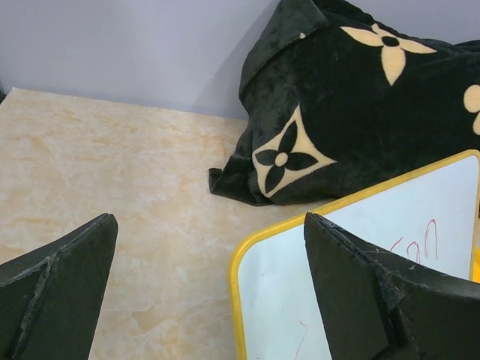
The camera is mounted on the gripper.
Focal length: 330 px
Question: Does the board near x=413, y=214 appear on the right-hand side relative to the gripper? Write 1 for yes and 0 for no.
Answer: 1

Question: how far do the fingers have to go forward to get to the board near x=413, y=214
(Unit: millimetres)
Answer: 95 millimetres

